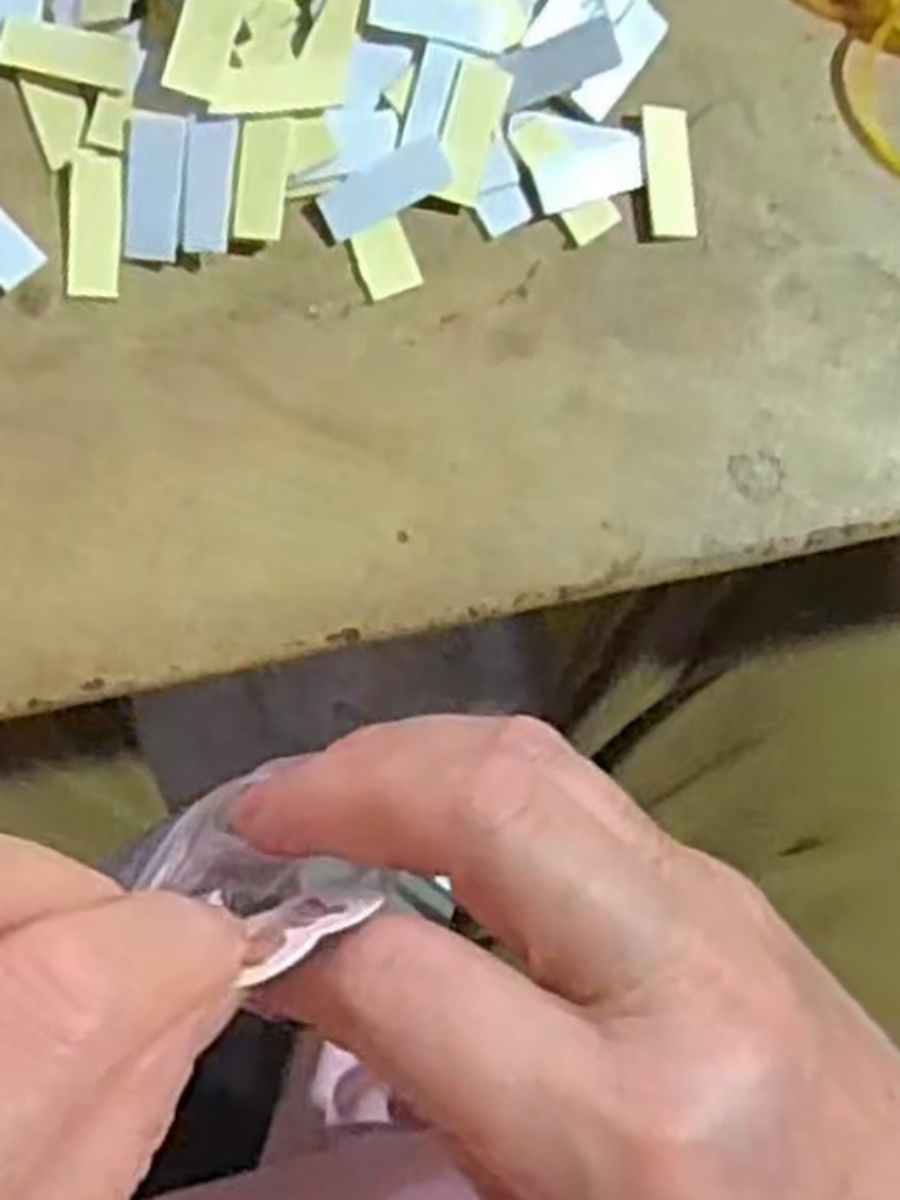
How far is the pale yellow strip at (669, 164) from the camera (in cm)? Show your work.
Edges: (661, 105), (674, 239)
True span ≈ 2.9 cm
Span in pixels = √((674 − 661)² + (239 − 105)²) = 135 px
Focal length ≈ 1320 px
Distance from the camera = focal length × true span / span in pixels = 1320 × 2.9 / 135 = 28.4 cm
